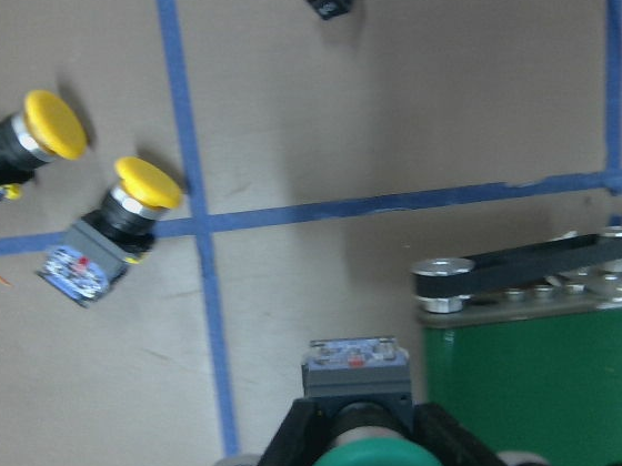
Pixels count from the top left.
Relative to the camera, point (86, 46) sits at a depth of 27.8 cm.
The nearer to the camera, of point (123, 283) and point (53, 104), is point (53, 104).
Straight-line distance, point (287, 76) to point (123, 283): 15.1 cm.
